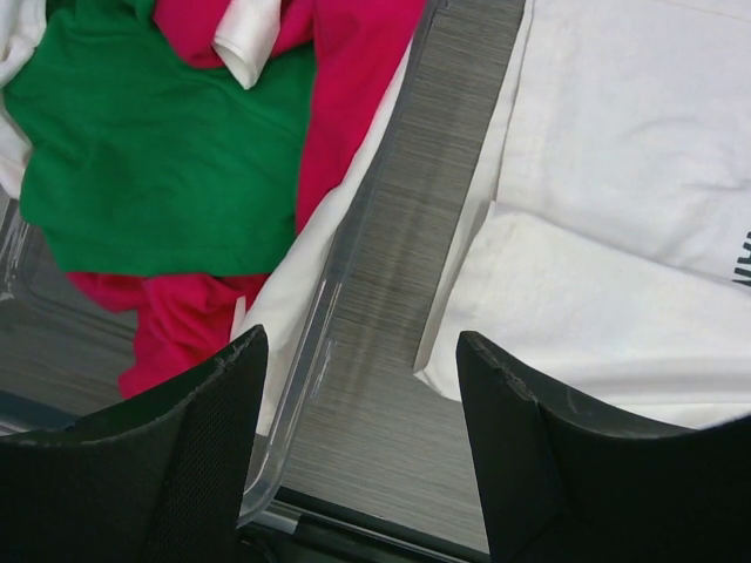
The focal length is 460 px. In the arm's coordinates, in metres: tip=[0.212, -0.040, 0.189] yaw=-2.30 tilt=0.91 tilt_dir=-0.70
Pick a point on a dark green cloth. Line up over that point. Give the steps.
Dark green cloth: at (162, 170)
Where the gripper would land: (377, 318)
Gap right in the picture ≈ -0.137 m
Gap up in the picture ≈ 0.098 m
Picture right, in the arm's axes = (cos(yaw), sin(yaw)) = (cos(-2.30), sin(-2.30)) = (-0.666, -0.746)
Picture up, in the arm's axes = (-sin(yaw), cos(yaw)) = (0.746, -0.666)
Move = gap right · picture right + gap up · picture up = -0.137 · (-0.666, -0.746) + 0.098 · (0.746, -0.666) = (0.164, 0.037) m
New position = tip + move = (0.212, -0.040) + (0.164, 0.037) = (0.376, -0.003) m
Length of the move = √(0.164² + 0.037²) = 0.168 m
Already lined up (within 0.02 m)? 0.168 ≥ 0.02, so no
